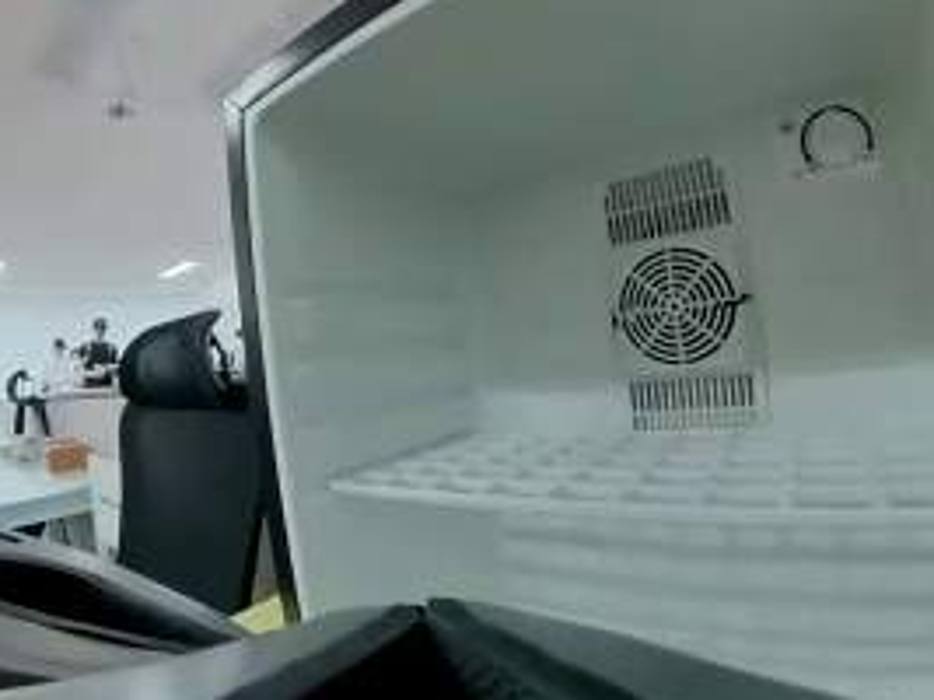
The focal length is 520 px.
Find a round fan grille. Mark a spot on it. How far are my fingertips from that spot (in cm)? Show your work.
Where the fingertips would meet: pixel (400, 586), depth ≈ 10.7 cm
Round fan grille: pixel (683, 302), depth ≈ 34.3 cm
Forward = object depth - fingertip depth = 34.3 - 10.7 = 23.6 cm
Right of the fingertips ≈ 18.0 cm
Down from the fingertips ≈ -7.8 cm
Straight-line distance = sqrt(forward^2 + right^2 + down^2) = sqrt(23.6^2 + 18.0^2 + (-7.8)^2) = 30.7 cm
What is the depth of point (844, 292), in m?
0.28
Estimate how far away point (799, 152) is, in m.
0.29
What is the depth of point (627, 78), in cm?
28.5
